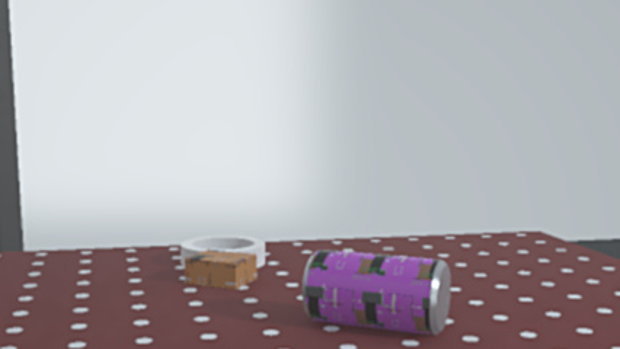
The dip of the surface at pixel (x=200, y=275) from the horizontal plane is 90 deg.
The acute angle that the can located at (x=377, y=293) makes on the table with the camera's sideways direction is 21 deg.
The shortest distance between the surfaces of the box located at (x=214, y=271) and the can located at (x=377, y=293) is 123 millimetres.
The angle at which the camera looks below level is 7 deg.
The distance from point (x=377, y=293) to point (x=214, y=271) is 237 millimetres.
